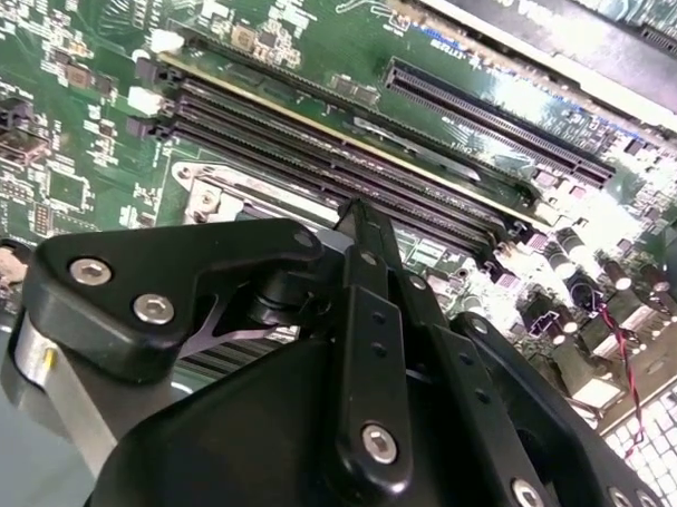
Operator: Determine whether the spot at (x=259, y=319) is positioned at a distance of less than 30 cm from the camera. (yes/no)
Robot: yes
Operator: Give me the direct distance from the spot at (x=88, y=348) to the spot at (x=221, y=300).
Robot: 3.3 cm
Operator: depth from camera for the spot at (x=88, y=348)
Robot: 7.0 cm
Operator: Tell me if the spot at (x=415, y=97) is farther away than the spot at (x=221, y=300). (yes/no)
Robot: yes
Operator: Estimate the distance between the camera and the spot at (x=44, y=200).
Robot: 19.0 cm
Operator: What's the camera's distance to the spot at (x=80, y=42)?
Robot: 15.4 cm
Operator: I need to know: is the spot at (x=350, y=437) over 2.8 cm from the camera? (yes/no)
Robot: yes
